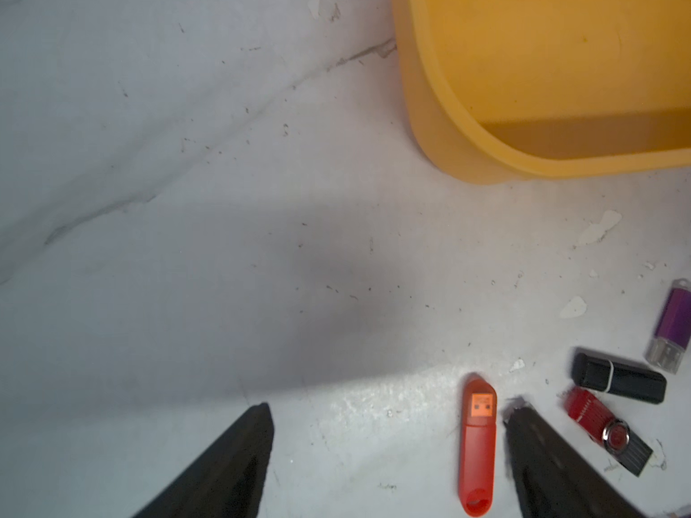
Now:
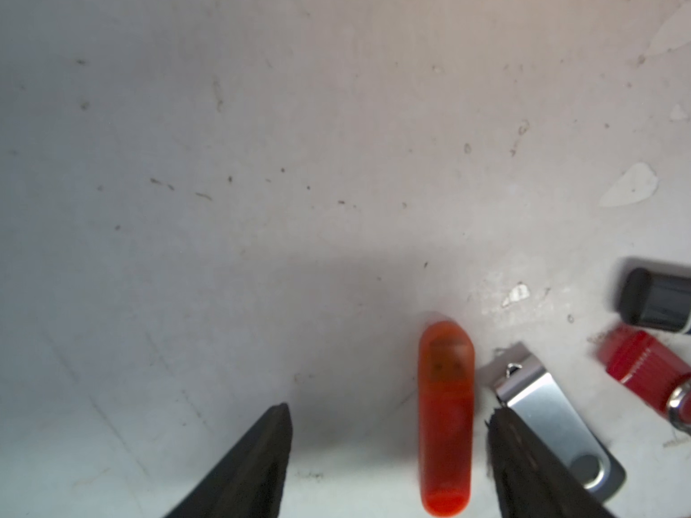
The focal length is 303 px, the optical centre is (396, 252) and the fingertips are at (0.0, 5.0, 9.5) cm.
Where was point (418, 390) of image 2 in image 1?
[461, 424]
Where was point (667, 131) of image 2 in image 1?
[589, 282]
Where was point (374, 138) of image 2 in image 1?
[447, 273]
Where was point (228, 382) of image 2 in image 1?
[346, 413]
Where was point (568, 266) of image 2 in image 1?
[544, 349]
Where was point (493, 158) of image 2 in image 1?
[506, 288]
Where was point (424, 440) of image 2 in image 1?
[464, 458]
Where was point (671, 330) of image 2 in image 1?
[600, 390]
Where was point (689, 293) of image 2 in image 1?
[607, 368]
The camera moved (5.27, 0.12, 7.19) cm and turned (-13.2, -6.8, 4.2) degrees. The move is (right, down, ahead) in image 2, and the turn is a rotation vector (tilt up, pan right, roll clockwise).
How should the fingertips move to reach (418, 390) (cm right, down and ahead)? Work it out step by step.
In image 1: (461, 424)
Lens distortion: small
With the camera's turn undone = (461, 424) rotated by (13.2, 6.8, -4.2) degrees = (501, 339)
Disparity in x = 501 - 418 = 83 px
Pixels from centre = 501 - 396 = 105 px
Depth = (focal length · move right - pixels from centre · move ahead) / disparity = (303 · 5.27 - 105 · 7.19) / 83 = (1596.81 - 754.95) / 83 = 841.86 / 83 = 10.1 cm
Right of the camera ≈ 0.8 cm
Down from the camera ≈ 4.4 cm
Offset = (right, down, depth) - fingertips = (0.8, 4.4, 10.1) - (0.0, 5.0, 9.5) = (0.8, -0.6, 0.6) cm
Between the fingers? maybe
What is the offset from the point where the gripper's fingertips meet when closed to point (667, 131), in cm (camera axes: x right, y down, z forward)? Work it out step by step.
In image 1: (589, 282)
Lens distortion: small, but non-square pixels can throw off triangulation
Estimated depth ≈ 9.0 cm
Right of the camera ≈ 8.1 cm
Down from the camera ≈ -3.4 cm
Offset = (right, down, depth) - fingertips = (8.1, -3.4, 9.0) - (0.0, 5.0, 9.5) = (8.1, -8.4, -0.5) cm
Between the fingers? no
